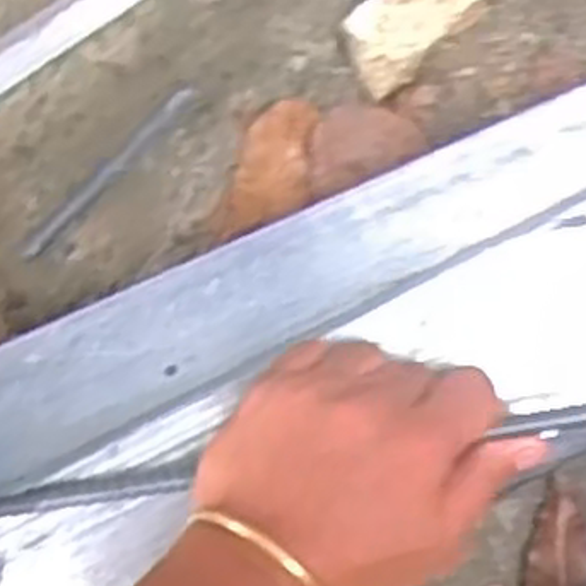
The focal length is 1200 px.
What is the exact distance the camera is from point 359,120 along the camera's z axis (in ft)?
2.110

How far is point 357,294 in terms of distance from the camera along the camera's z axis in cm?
58.5

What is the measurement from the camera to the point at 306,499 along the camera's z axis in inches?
17.76

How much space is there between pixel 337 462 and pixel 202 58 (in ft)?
0.966

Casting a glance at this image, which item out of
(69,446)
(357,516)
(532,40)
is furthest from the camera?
(532,40)

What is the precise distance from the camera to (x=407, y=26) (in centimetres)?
62.7

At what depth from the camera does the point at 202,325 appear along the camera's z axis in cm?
57.9

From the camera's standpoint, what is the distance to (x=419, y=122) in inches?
24.87

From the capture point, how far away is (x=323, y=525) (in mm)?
452

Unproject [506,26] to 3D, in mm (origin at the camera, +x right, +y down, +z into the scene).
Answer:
(112, -139, 636)

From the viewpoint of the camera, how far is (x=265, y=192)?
0.639 metres

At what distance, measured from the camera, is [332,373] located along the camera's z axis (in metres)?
0.490

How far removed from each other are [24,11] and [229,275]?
8.21 inches

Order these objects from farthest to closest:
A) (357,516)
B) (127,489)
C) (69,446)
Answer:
(69,446) → (127,489) → (357,516)

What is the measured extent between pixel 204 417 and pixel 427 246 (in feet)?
0.481

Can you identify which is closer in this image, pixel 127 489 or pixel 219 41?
pixel 127 489

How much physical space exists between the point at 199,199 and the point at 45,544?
0.214 metres

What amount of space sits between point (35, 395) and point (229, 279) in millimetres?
110

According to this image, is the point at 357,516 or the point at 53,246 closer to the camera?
the point at 357,516

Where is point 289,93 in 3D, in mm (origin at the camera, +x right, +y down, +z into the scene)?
(-2, -107, 653)

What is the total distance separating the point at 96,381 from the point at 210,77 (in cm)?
18.8

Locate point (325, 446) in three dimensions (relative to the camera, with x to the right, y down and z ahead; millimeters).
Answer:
(12, 58, 448)

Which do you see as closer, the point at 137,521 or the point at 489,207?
the point at 137,521
